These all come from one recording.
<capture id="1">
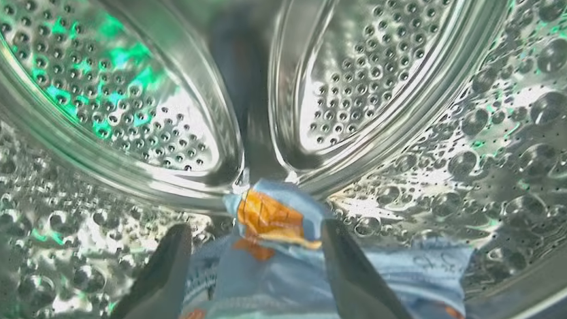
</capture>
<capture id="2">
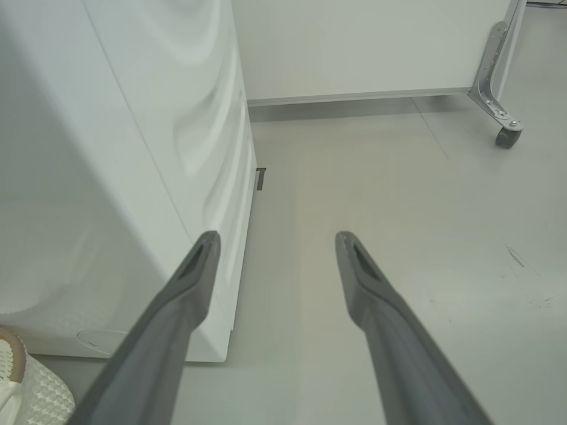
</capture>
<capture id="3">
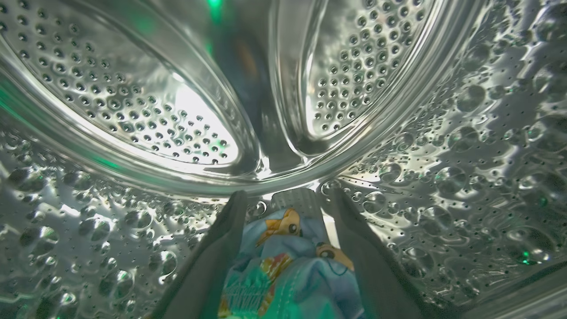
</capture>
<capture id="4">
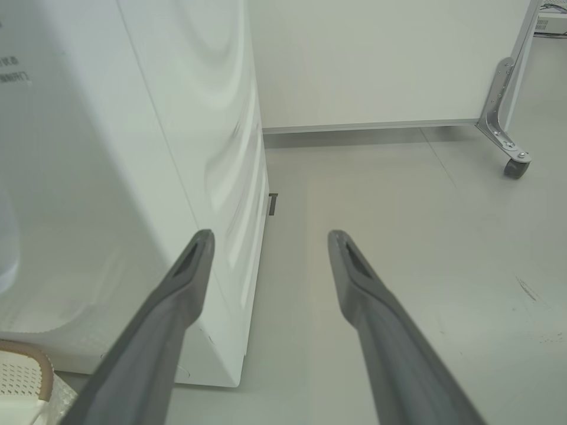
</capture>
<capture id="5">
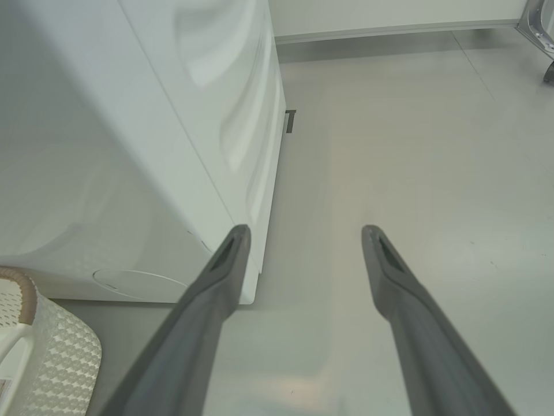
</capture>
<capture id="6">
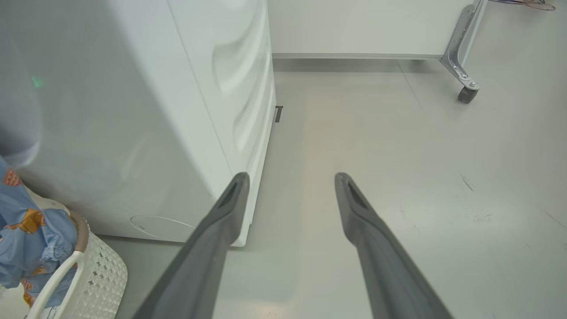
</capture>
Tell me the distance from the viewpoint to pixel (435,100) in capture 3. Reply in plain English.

234mm, roughly.

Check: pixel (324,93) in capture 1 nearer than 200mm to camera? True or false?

False

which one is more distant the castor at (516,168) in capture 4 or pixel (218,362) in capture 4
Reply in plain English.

The farther one is the castor at (516,168) in capture 4.

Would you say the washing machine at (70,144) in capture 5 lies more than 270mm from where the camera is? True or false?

False

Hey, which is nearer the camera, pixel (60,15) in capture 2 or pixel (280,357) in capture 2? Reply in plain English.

It's pixel (60,15) in capture 2.

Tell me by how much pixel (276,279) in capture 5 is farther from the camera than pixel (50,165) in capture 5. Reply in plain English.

My estimate is 222mm.

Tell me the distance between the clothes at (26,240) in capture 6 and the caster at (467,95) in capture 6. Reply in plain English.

Roughly 971mm.

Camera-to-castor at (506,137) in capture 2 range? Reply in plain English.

707mm, roughly.

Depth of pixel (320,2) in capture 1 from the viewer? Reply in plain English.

331mm from the camera.

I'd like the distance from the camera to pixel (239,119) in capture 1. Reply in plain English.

Around 370mm.

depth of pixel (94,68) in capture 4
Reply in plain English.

Close to 120mm.

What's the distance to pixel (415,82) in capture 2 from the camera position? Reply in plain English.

It's roughly 792mm from the lens.

